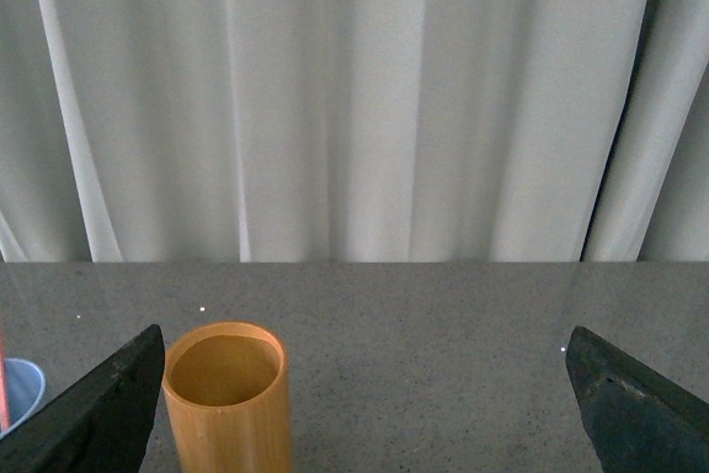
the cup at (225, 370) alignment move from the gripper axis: Left 7.5 centimetres / down 20.4 centimetres.
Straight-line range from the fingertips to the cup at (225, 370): 28.6 centimetres.
